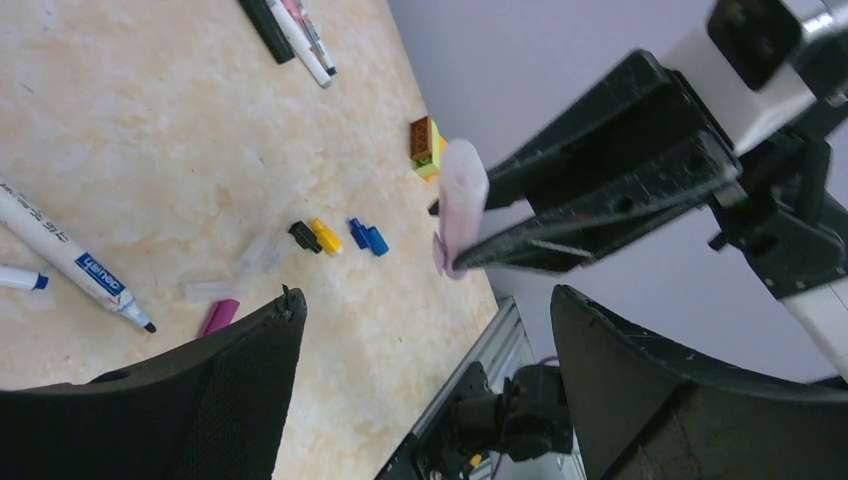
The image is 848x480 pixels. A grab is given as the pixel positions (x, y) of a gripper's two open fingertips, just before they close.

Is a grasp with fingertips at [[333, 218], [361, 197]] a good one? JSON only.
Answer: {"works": false, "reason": "misses"}

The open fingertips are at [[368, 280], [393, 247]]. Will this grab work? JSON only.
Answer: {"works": false, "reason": "slips"}

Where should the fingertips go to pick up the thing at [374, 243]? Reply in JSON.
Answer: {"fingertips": [[353, 259], [379, 225]]}

